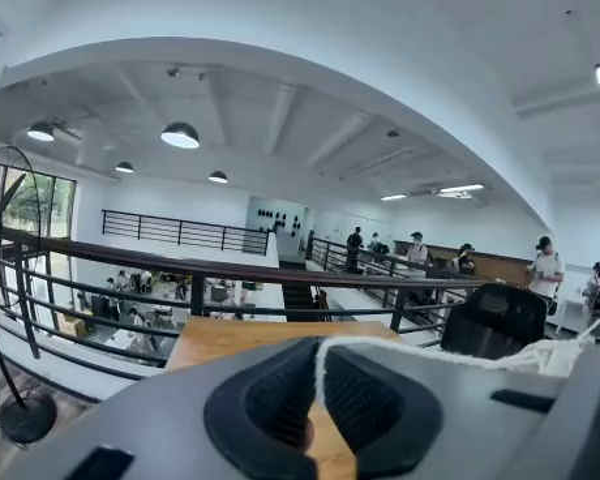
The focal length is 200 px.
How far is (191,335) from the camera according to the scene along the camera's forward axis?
65.1 centimetres

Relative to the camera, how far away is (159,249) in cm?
503.5

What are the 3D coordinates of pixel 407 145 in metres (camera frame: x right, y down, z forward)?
(2.362, -2.131, 3.758)

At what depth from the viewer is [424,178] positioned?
16.317 feet

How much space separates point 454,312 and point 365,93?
134.1 cm

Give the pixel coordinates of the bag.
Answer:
[555,354]

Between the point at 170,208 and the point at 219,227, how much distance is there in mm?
1654

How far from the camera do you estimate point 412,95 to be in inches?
41.87

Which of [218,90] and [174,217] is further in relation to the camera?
[174,217]

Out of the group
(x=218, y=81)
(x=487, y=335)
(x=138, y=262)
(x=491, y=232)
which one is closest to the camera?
(x=487, y=335)

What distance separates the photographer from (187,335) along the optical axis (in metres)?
0.64

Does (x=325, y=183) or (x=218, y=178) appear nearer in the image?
(x=218, y=178)

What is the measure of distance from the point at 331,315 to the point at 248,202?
5.54 meters

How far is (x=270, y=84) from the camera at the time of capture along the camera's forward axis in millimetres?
2865

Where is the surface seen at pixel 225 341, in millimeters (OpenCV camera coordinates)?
(-286, 378, 671)

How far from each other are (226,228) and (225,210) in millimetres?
565

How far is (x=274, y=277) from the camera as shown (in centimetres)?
99.2

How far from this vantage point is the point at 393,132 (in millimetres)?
2522
